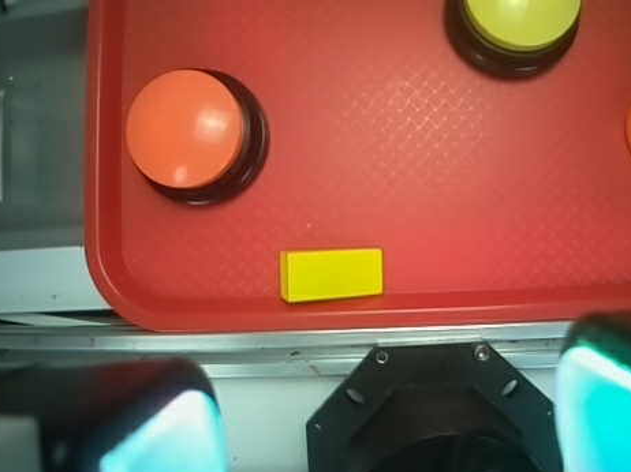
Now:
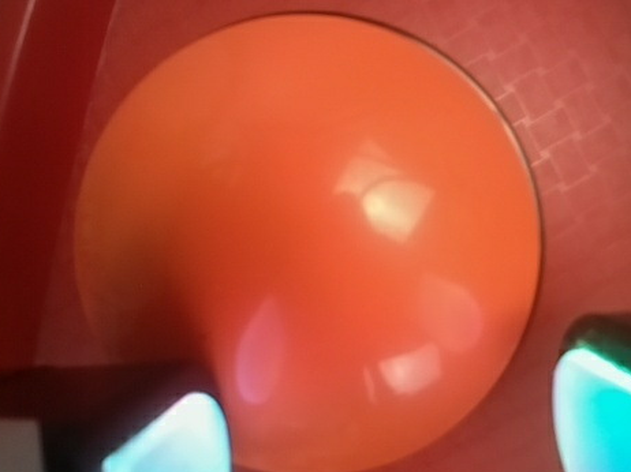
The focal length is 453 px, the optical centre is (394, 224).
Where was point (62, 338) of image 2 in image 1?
[129, 201]
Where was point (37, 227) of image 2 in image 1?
[114, 164]
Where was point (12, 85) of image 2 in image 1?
[98, 119]
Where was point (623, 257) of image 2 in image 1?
[304, 114]
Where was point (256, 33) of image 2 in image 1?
[158, 80]
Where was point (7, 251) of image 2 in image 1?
[107, 171]
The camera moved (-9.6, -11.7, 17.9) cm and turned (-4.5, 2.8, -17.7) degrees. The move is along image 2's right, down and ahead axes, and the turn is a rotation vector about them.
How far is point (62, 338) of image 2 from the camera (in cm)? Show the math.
In image 1: (129, 201)
Lens distortion: too large to triangulate
Depth ≈ 9.5 cm
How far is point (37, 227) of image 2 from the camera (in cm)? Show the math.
In image 1: (114, 164)
Lens distortion: too large to triangulate
Depth ≈ 9.0 cm
